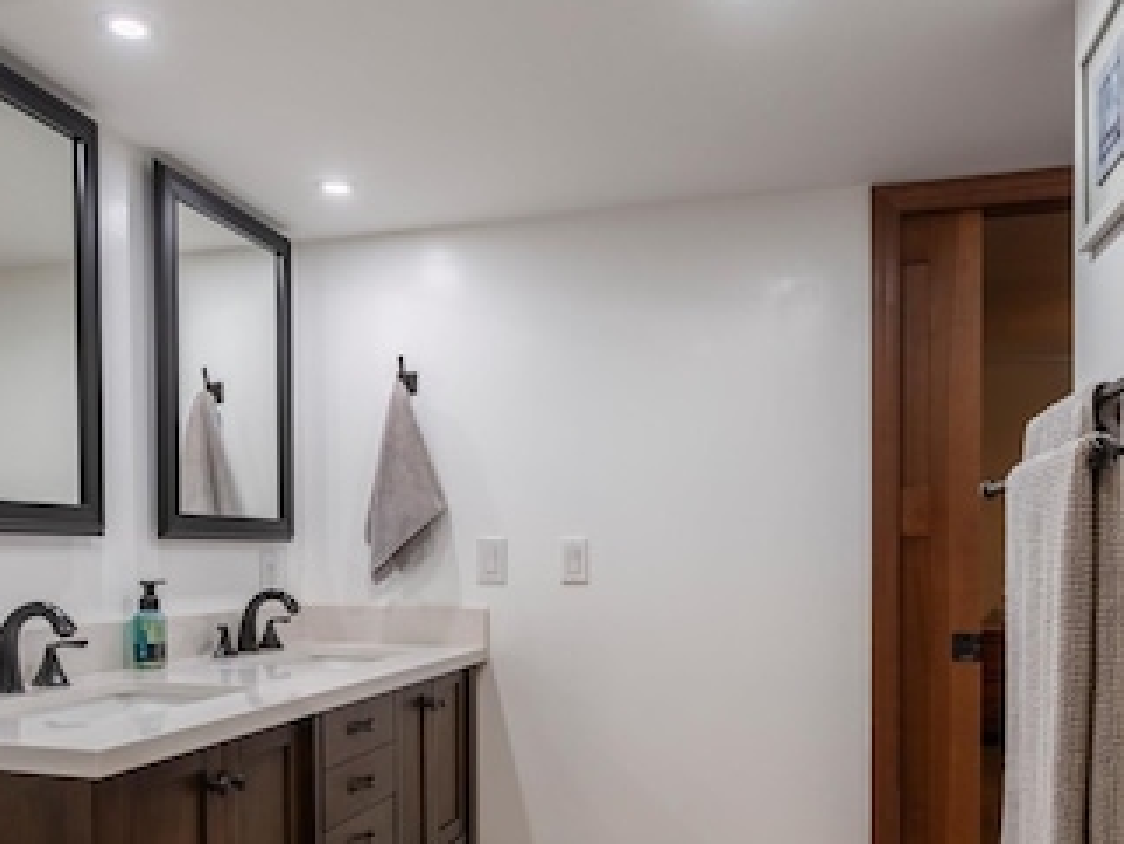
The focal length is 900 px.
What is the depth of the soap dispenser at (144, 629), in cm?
209.7
